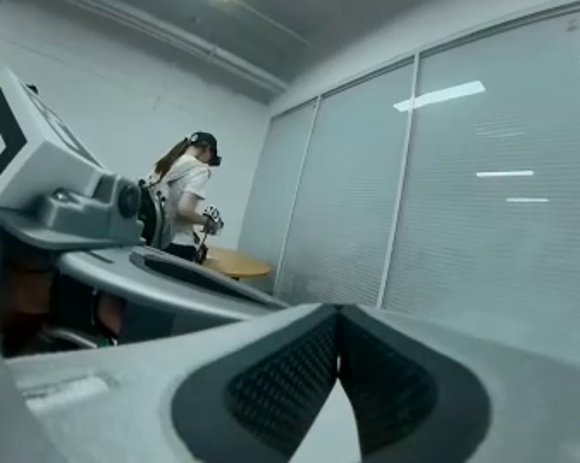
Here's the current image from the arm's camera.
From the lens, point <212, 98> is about 2.98 m away.
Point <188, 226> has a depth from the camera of 1.38 m.
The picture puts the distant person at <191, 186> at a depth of 1.29 m.
